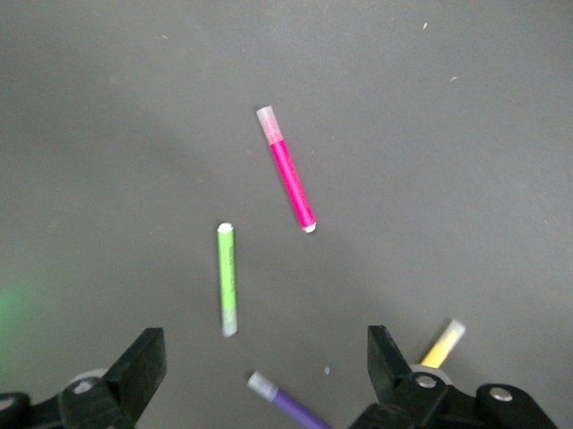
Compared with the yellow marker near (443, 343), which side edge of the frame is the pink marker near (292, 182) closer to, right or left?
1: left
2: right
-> 1
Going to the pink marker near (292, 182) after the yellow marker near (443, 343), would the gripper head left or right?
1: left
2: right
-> 1
